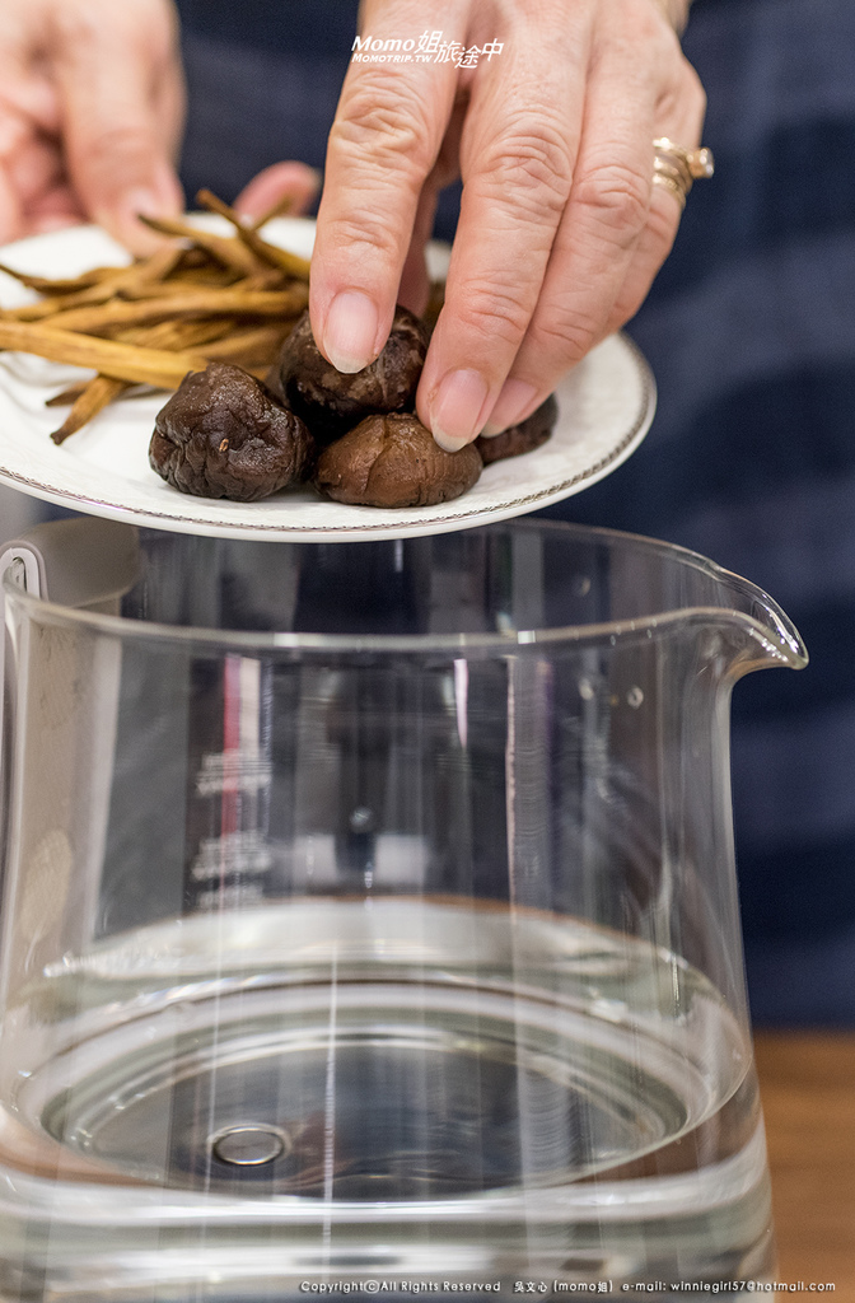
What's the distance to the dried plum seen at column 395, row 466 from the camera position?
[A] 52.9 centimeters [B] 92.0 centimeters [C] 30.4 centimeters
C
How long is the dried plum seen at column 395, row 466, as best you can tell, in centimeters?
2.7 centimeters
